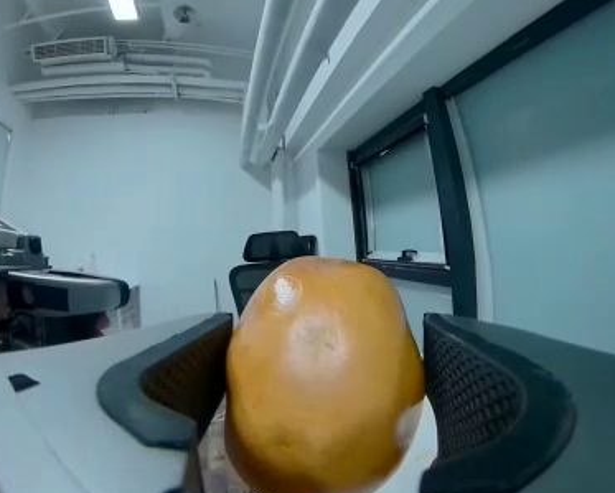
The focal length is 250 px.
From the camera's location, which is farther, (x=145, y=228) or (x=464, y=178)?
(x=145, y=228)

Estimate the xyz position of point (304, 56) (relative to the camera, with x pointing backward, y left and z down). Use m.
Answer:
(-0.993, 0.033, -0.915)

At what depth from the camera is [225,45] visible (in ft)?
7.115

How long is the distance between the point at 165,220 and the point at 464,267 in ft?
8.825

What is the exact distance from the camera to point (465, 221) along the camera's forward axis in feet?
3.240

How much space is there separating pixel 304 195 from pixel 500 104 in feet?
5.661

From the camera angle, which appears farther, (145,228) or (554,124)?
(145,228)

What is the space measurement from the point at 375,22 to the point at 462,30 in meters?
0.403

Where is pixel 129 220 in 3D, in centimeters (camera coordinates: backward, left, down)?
(-238.0, 189.1, -20.5)

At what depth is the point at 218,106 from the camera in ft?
8.675

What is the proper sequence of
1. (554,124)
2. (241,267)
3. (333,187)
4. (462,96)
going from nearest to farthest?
(554,124) < (462,96) < (241,267) < (333,187)

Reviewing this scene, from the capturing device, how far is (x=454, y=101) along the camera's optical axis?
0.937 metres

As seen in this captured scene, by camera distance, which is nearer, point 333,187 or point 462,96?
point 462,96

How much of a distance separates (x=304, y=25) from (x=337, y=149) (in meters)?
1.114

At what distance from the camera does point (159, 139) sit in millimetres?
2457

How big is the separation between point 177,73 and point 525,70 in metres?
2.899

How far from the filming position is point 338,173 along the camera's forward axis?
187.1cm

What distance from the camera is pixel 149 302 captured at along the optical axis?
2445 mm

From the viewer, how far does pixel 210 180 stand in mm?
2642

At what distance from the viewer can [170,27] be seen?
179.3 cm

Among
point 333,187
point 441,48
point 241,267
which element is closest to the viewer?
point 441,48

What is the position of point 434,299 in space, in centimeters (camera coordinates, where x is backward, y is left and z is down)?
(-128.4, -68.5, 31.1)

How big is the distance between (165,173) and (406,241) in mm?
2516
